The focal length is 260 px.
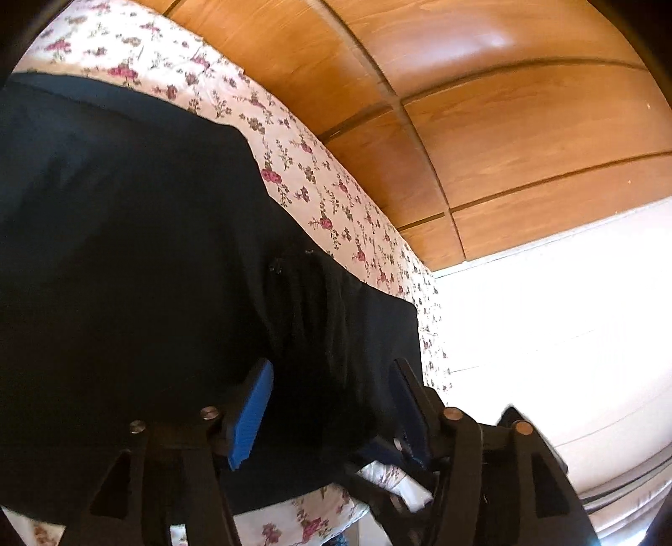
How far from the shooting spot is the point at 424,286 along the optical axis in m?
0.74

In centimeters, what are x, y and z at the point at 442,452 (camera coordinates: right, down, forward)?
(3.4, 4.9, 6.3)

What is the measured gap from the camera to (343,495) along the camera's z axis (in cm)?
18.5

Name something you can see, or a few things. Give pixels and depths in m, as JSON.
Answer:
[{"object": "bed sheet", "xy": [327, 202], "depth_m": 0.332}, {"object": "pants", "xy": [126, 252], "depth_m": 0.094}]

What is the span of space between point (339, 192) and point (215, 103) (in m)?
0.23

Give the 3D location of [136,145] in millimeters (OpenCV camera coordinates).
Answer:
(-117, -88, 102)

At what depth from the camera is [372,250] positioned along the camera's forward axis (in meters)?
0.45

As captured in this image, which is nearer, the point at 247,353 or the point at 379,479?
the point at 247,353

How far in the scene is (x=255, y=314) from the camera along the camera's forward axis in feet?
0.50

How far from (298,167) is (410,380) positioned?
279 mm

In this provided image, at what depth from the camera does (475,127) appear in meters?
0.38

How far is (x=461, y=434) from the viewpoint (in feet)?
0.21

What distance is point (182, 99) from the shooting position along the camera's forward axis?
0.15 metres

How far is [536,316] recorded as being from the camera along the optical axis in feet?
2.36

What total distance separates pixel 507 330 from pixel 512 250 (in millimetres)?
310

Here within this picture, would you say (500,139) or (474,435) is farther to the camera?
(500,139)

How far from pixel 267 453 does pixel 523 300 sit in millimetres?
983
